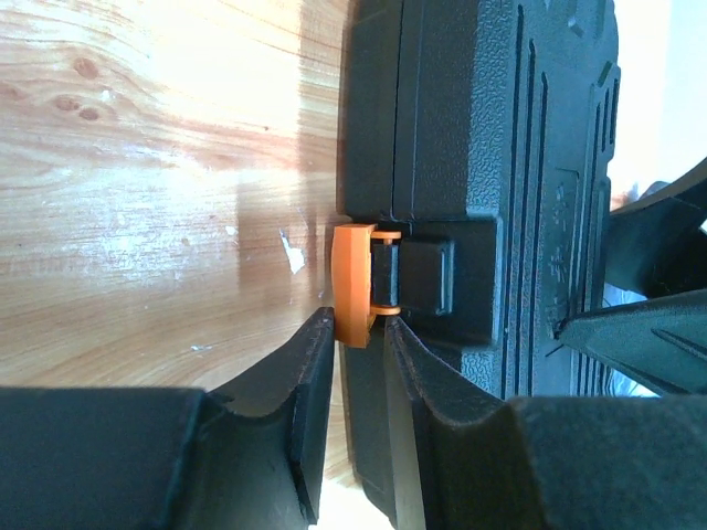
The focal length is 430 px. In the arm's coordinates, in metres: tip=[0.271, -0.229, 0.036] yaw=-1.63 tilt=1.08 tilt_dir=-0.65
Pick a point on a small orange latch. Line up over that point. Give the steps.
Small orange latch: pixel (355, 311)
Where the gripper would land: (358, 322)
Error right in the picture ≈ -0.003 m
Error up in the picture ≈ 0.005 m
Picture right, in the arm's axes = (cos(yaw), sin(yaw)) = (cos(-1.63), sin(-1.63)) = (-0.059, -0.998)
Picture up, in the arm's axes = (-sin(yaw), cos(yaw)) = (0.998, -0.059)
Move = error right * picture right + error up * picture up = -0.003 * (-0.059, -0.998) + 0.005 * (0.998, -0.059) = (0.005, 0.003) m
Goal = tip + move = (0.271, -0.229) + (0.005, 0.003) = (0.276, -0.226) m
Distance to move = sqrt(0.005^2 + 0.003^2) = 0.006 m
Lined up before moving (within 0.02 m)? 0.006 < 0.02, so yes
